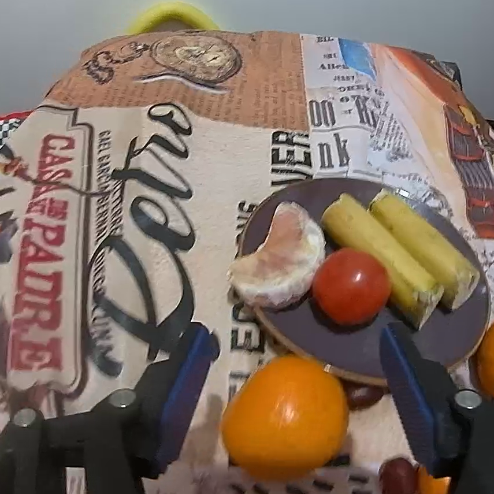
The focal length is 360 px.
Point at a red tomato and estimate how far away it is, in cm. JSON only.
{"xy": [352, 281], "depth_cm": 20.5}
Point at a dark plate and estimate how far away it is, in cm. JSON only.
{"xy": [448, 336], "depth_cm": 22.6}
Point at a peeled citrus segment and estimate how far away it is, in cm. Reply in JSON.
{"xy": [272, 276], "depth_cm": 21.3}
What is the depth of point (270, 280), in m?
0.211
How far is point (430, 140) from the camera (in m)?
0.405
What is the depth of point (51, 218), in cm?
23.5
